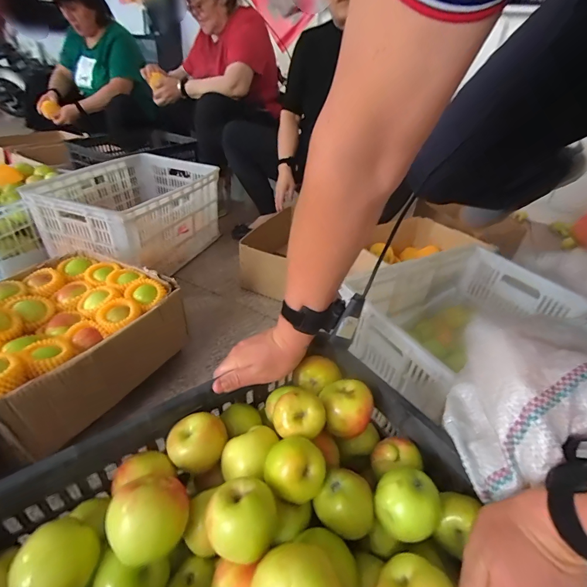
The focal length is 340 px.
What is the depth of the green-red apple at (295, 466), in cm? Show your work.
Edges: (296, 435), (297, 504)
Real size ≈ 6.8 cm
Apparent size = sqrt((297 - 296)^2 + (504 - 435)^2) = 69 px
Distance = focal length * real size / apparent size = 340 * 6.8 / 69 = 33.5 cm
